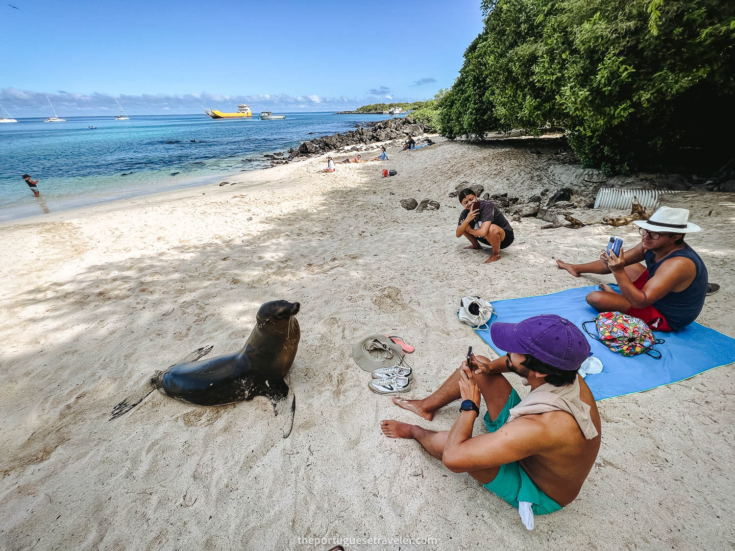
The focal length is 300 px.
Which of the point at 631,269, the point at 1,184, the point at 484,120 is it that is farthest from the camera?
the point at 1,184

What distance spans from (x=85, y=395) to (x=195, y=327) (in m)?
1.32

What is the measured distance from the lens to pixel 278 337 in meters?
2.92

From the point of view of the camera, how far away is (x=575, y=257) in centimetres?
542

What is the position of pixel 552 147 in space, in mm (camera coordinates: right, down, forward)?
(7589, -5247, 12109)

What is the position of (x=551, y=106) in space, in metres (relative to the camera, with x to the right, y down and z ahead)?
(5.43, -5.00, 8.73)

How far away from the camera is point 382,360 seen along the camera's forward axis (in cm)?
345

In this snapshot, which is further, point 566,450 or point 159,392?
point 159,392

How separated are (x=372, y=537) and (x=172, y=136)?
206 ft

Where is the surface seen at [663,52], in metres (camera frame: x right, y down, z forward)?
(6.10, -4.60, 6.09)

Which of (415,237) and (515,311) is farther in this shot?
(415,237)

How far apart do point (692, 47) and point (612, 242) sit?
18.5ft

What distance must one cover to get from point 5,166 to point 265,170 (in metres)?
22.6

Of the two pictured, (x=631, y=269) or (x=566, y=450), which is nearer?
(x=566, y=450)

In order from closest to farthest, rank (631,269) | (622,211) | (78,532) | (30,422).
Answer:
(78,532) < (30,422) < (631,269) < (622,211)

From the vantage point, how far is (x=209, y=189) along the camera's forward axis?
1426cm

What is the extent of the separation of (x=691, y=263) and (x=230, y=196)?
492 inches

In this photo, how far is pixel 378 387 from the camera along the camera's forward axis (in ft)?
10.1

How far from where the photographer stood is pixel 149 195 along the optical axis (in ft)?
45.6

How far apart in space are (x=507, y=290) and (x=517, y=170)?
750cm

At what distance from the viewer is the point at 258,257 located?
653 cm

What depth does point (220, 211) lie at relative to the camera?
9.50 metres

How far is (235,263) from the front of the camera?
6.23 meters
